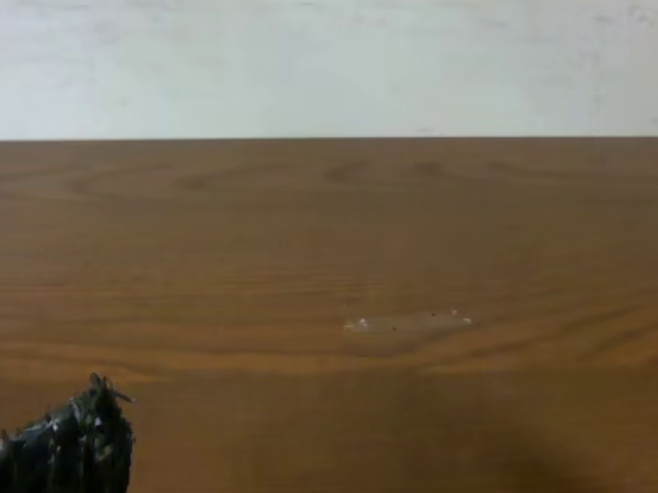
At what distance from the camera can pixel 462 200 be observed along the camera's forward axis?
490mm

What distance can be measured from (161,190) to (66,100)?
0.583 ft

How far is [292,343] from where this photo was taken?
349 mm

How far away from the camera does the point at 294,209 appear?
1.595 ft

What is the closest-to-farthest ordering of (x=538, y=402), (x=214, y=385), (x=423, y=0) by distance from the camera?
1. (x=538, y=402)
2. (x=214, y=385)
3. (x=423, y=0)

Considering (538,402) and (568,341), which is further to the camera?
(568,341)

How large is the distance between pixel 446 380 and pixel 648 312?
0.157m

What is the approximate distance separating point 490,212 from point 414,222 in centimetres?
7.1

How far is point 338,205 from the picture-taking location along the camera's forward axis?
490mm

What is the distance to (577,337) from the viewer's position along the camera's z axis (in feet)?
1.117

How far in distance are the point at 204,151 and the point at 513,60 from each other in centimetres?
33.9

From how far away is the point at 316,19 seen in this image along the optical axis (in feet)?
1.785

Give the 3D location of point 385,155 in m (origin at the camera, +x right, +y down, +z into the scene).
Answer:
(0.060, -0.096, 0.572)

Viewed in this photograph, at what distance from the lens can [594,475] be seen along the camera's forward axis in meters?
0.263

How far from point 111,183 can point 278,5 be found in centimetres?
23.5

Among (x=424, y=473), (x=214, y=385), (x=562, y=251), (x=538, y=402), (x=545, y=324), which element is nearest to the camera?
(x=424, y=473)

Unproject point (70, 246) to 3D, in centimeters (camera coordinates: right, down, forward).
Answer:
(-20.0, -0.1, 44.7)

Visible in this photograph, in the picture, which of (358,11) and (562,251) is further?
(358,11)

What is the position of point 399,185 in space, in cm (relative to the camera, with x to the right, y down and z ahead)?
(6.7, -5.8, 51.8)

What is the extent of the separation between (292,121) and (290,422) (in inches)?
15.04

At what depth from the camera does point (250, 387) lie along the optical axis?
32.1cm

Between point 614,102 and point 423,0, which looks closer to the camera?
point 423,0

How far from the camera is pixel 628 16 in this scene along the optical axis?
52.9cm
